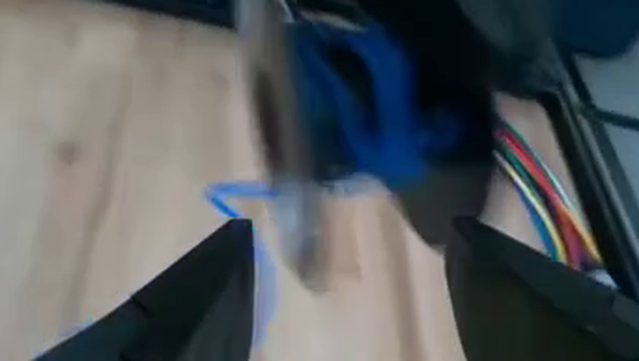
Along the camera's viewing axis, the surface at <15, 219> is 0.351 m out.
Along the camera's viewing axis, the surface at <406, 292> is 0.427 m out.
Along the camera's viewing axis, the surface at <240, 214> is 0.411 m out.
